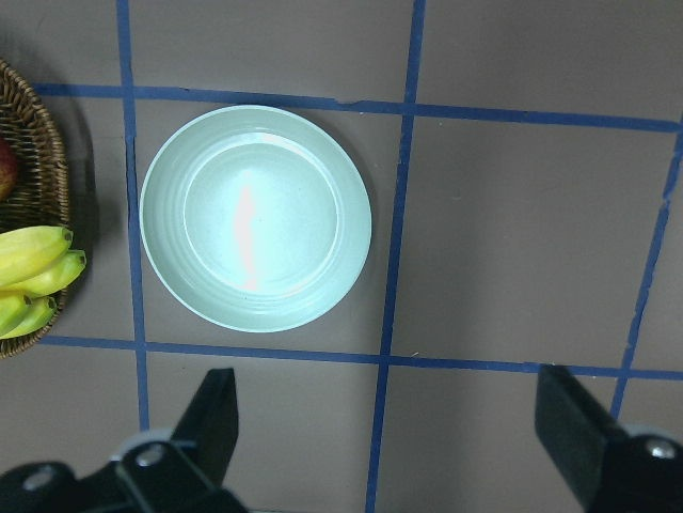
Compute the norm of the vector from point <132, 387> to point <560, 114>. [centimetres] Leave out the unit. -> 47.5
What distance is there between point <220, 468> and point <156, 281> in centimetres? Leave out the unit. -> 37.3
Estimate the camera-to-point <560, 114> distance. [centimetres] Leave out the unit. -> 42.5
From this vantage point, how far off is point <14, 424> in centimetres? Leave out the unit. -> 51.0
